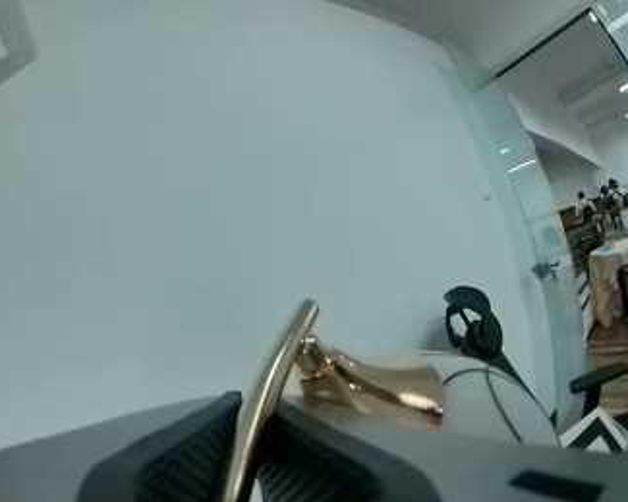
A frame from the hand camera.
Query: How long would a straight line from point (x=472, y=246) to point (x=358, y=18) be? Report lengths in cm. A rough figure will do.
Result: Somewhere around 122 cm.
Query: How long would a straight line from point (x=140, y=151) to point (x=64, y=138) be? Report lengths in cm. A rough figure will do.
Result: Somewhere around 20 cm.
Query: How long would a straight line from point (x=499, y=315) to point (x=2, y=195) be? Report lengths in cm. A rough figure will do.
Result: Somewhere around 174 cm.
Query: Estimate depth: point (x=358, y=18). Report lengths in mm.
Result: About 1276 mm.
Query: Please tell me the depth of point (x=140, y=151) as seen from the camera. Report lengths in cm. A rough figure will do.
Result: I'd say 61 cm.
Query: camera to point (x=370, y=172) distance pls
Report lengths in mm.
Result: 981 mm.
